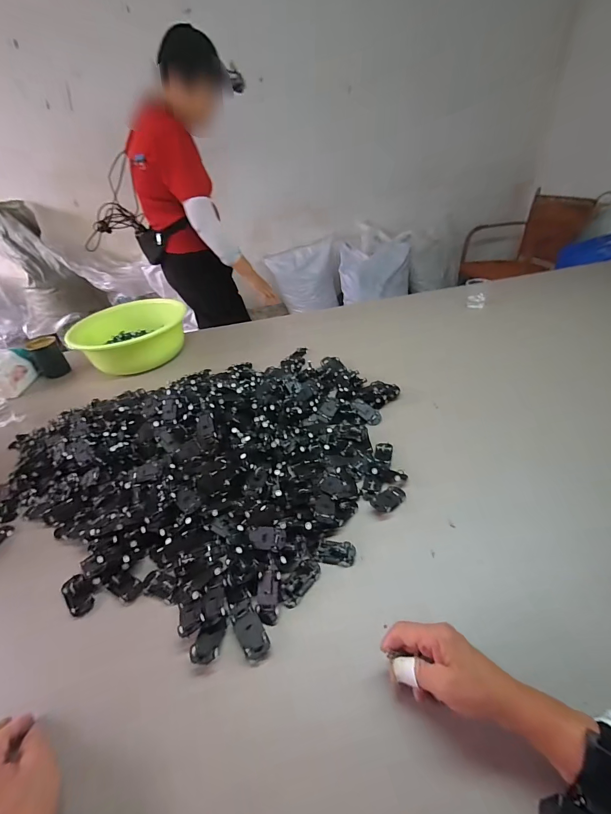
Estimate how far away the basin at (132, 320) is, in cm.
108.3
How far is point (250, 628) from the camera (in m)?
0.430
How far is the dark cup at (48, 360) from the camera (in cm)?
105.3
